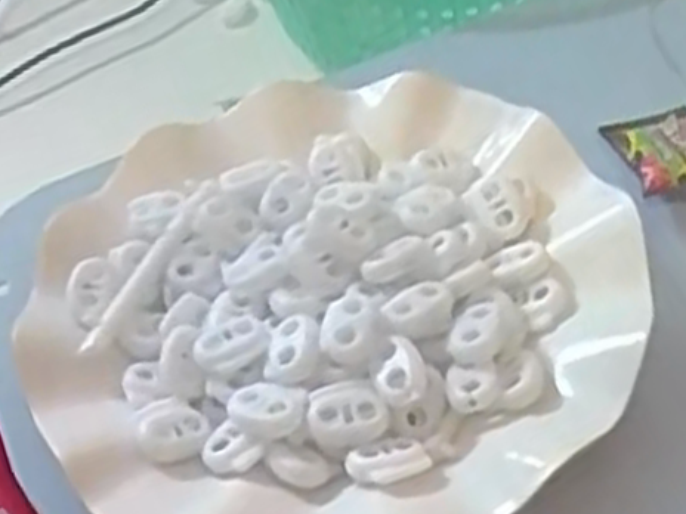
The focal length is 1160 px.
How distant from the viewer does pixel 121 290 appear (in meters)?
0.353

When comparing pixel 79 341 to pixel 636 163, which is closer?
pixel 79 341

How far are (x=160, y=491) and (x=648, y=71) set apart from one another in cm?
24.0

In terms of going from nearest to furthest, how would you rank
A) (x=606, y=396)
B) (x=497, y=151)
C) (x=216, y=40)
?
(x=606, y=396) → (x=497, y=151) → (x=216, y=40)

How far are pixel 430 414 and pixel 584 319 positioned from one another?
5.4cm

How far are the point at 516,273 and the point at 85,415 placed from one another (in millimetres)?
133

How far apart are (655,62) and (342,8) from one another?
14.8 centimetres

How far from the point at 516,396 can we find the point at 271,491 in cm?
7.1

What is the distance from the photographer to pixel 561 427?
0.308 meters

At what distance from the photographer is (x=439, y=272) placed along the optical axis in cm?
34.0

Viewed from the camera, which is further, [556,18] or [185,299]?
[556,18]

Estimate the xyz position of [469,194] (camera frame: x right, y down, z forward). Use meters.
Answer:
(0.040, -0.020, 0.366)

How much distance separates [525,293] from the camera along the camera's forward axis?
34.3 cm

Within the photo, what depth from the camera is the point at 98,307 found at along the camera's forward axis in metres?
0.348

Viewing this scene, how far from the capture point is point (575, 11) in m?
0.465

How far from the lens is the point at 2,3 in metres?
0.664

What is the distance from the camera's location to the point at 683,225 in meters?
0.373

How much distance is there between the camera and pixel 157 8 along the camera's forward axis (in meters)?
0.645

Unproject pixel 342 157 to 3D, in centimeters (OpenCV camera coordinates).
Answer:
(0.0, -3.3, 38.3)

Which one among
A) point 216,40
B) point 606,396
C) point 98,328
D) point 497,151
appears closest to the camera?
point 606,396

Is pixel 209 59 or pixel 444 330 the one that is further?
pixel 209 59

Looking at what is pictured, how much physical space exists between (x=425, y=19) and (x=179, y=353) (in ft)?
0.710

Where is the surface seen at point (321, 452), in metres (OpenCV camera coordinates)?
(-0.006, 0.053, 0.313)
